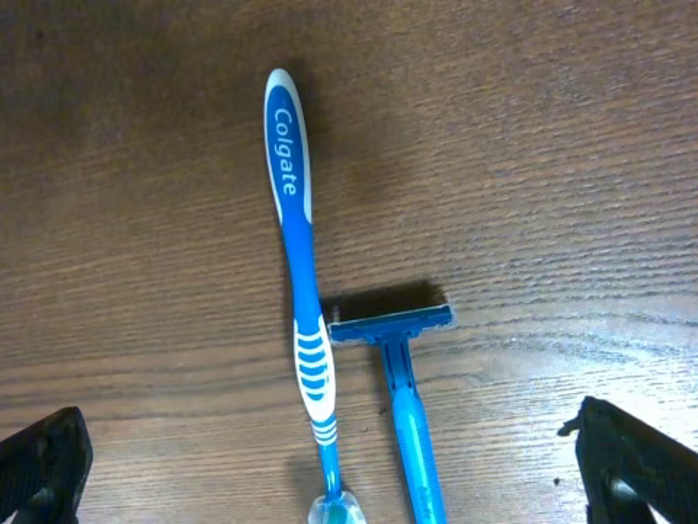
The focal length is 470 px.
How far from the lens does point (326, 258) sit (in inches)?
6.42

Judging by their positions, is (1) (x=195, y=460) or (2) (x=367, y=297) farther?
(1) (x=195, y=460)

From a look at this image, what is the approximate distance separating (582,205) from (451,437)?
9.2 centimetres

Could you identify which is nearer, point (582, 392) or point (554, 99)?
point (554, 99)

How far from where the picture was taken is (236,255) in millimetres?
166

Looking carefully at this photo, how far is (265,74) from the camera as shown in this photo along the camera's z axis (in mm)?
150

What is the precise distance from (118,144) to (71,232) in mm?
39

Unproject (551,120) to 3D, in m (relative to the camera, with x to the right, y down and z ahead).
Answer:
(0.061, -0.043, 0.147)

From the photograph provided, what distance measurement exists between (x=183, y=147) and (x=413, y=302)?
9.5 cm

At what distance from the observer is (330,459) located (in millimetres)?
176

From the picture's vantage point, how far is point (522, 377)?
0.168 metres

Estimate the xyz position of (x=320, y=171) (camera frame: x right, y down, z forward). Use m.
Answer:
(-0.010, -0.030, 0.156)

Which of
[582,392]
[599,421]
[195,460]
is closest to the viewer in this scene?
[599,421]

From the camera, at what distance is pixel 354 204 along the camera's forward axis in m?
0.158

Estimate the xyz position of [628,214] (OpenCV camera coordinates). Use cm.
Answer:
(8.6, -1.5, 15.2)

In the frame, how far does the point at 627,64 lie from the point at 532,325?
3.29 inches

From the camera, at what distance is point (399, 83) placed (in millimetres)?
148

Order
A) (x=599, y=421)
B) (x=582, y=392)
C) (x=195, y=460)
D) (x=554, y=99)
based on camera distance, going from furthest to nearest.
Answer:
(x=195, y=460) > (x=582, y=392) > (x=554, y=99) > (x=599, y=421)

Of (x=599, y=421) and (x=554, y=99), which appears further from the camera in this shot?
(x=554, y=99)

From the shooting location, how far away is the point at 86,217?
16.7cm

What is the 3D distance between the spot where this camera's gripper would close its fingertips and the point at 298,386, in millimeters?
83

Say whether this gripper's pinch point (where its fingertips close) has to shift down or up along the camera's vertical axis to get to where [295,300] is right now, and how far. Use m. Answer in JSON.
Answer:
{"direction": "up", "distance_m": 0.022}

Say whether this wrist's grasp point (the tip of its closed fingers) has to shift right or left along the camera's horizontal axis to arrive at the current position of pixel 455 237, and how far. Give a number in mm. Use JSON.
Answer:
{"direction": "right", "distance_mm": 42}

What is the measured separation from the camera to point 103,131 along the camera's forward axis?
0.159 metres

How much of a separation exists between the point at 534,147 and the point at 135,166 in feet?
0.435

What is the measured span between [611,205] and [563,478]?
0.099 m

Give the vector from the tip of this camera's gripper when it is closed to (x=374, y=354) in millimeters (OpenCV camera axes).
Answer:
(16, -1, 76)
